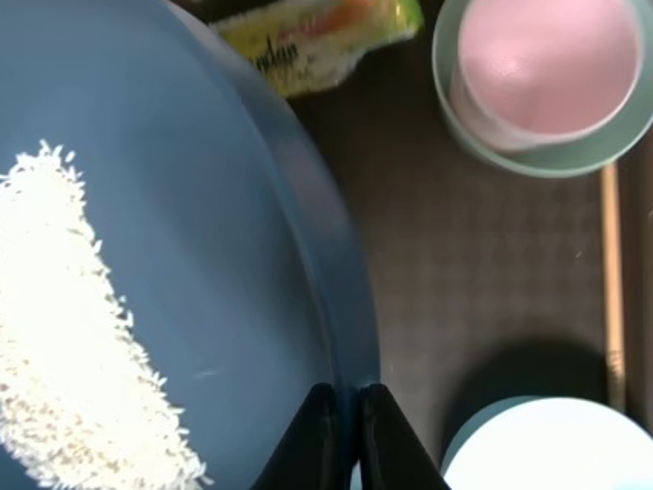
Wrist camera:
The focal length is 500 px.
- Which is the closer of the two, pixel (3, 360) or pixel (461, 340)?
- pixel (3, 360)
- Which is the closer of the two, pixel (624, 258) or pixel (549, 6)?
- pixel (549, 6)
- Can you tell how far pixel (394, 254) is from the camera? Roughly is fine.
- about 29 centimetres
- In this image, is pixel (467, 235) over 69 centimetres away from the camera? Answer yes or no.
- no
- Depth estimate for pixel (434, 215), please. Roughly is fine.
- about 29 centimetres
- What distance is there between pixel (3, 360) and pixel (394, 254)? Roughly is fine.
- about 19 centimetres
